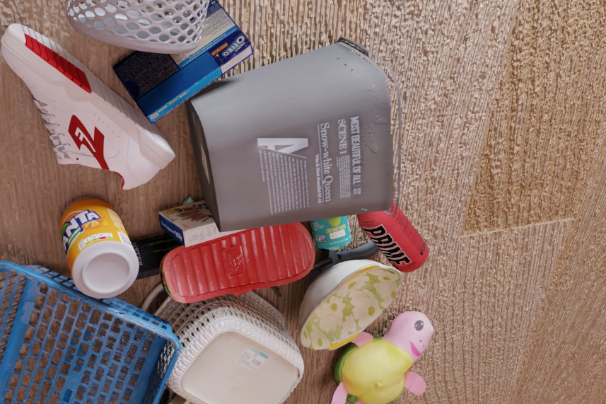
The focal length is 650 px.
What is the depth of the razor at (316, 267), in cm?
101.2
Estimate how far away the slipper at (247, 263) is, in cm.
90.2
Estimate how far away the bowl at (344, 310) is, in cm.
102.8
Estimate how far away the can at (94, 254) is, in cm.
81.0
